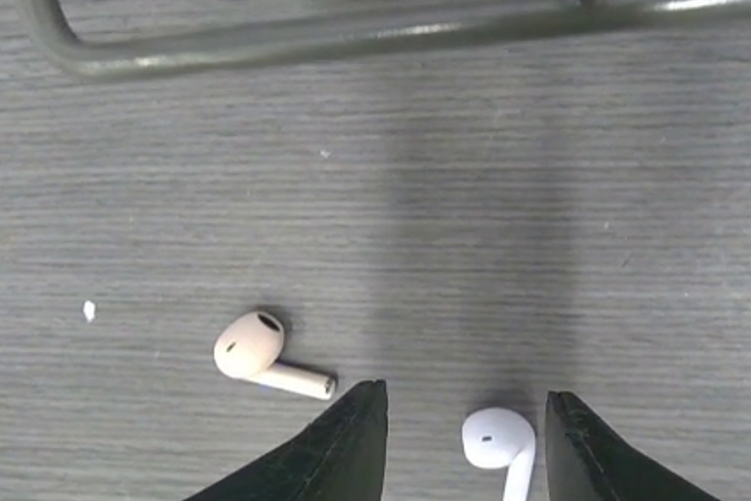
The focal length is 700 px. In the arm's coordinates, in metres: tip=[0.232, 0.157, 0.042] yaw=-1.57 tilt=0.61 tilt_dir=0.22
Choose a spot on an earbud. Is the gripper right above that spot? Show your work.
Earbud: pixel (498, 439)
Where the gripper would land: (483, 353)
Gap right in the image ≈ 0.005 m
Gap up in the image ≈ -0.019 m
Image right, in the arm's axes = (cos(yaw), sin(yaw)) = (cos(-1.57), sin(-1.57)) = (0.001, -1.000)
Image up, in the arm's axes = (-sin(yaw), cos(yaw)) = (1.000, 0.001)
Move = gap right × image right + gap up × image up = 0.005 × (0.001, -1.000) + (-0.019) × (1.000, 0.001) = (-0.019, -0.005) m
New position = tip + move = (0.232, 0.157) + (-0.019, -0.005) = (0.213, 0.152) m
Length of the move = √((-0.019)² + (-0.005)²) = 0.01965 m
Lined up (within 0.02 m)? 0.01965 < 0.02, so yes
